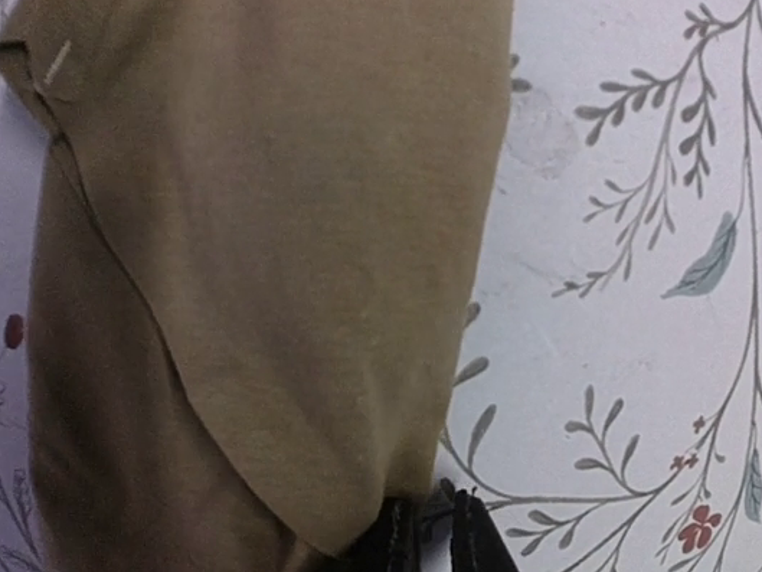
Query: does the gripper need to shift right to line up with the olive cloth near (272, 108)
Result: Nope
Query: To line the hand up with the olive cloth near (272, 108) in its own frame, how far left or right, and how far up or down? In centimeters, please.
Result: Left by 2.7 cm, then up by 7.8 cm
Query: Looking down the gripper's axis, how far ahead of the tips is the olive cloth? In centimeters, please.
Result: 1.8 cm
